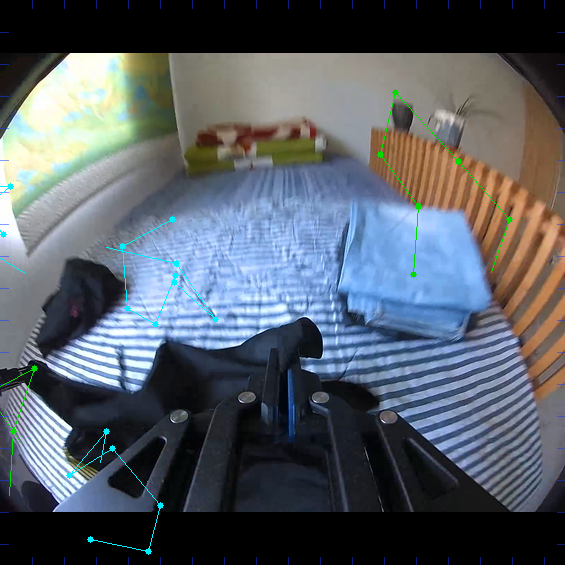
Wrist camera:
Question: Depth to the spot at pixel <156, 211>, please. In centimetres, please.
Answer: 79.8

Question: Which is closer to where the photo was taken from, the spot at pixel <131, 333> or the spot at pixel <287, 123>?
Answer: spot at pixel <131, 333>

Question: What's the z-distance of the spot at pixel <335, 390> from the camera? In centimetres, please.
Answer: 24.5

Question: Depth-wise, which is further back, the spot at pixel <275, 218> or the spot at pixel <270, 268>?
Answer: spot at pixel <275, 218>

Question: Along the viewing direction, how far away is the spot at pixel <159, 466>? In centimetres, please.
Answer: 4.1

